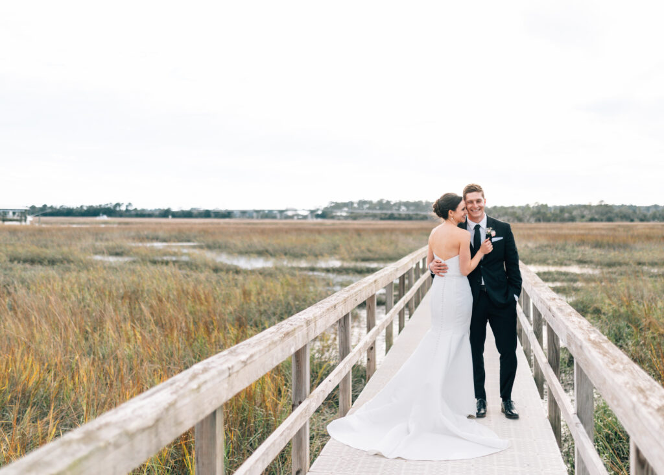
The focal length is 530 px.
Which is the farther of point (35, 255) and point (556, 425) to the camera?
point (35, 255)

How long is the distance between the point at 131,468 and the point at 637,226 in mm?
54897

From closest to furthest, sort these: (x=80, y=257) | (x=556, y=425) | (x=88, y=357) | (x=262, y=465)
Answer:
(x=262, y=465), (x=556, y=425), (x=88, y=357), (x=80, y=257)

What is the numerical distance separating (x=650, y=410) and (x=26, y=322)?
7160 mm

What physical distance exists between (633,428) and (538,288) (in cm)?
254

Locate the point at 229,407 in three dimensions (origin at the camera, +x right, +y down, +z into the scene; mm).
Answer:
(-765, 1262, 3959)

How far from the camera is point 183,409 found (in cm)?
133

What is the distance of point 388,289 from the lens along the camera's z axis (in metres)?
5.48

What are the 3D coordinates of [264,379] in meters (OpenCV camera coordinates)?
(-0.56, 1.19, 4.46)

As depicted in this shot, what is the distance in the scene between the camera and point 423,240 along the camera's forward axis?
2914cm

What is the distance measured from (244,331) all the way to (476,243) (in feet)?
12.8

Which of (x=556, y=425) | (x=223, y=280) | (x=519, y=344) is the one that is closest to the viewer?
(x=556, y=425)

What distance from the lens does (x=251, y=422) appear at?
3916mm

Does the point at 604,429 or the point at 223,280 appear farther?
the point at 223,280

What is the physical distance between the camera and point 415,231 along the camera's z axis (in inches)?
1559

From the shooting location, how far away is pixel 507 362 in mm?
3512

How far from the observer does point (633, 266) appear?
16.7 m

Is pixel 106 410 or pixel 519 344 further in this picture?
pixel 519 344

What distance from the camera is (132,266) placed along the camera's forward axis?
46.3ft

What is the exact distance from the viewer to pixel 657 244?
2344 centimetres

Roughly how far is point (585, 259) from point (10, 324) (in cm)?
1921

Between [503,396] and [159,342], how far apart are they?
391 centimetres

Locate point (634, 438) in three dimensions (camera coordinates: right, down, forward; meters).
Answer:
(0.81, 0.54, 1.43)
